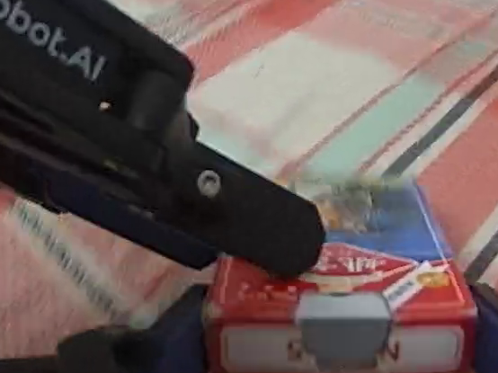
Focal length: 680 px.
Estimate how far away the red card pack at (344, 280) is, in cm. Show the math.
Actual span ≈ 5.0 cm
Opposite edges: (214, 280), (465, 280)
Apparent span = 465 - 214 = 251 px
Depth = focal length × actual span / apparent span = 680 × 5.0 / 251 = 13.5 cm
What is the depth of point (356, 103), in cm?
28.5
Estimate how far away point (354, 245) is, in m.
0.14
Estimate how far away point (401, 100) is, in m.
0.28
